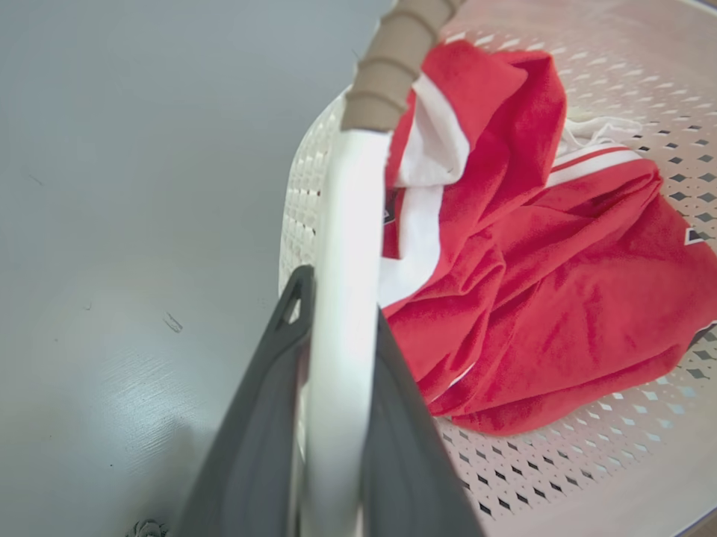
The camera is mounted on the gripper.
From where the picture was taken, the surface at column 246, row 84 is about 12.5 in away.
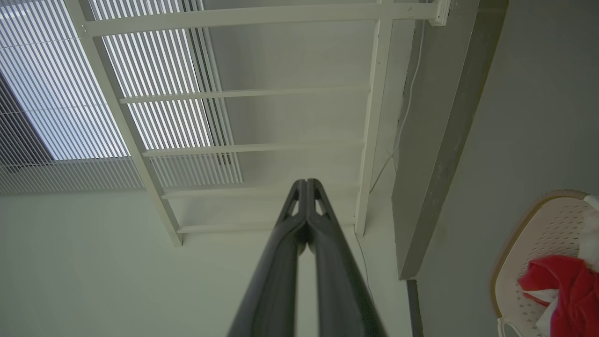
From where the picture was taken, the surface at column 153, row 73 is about 30.2 in away.
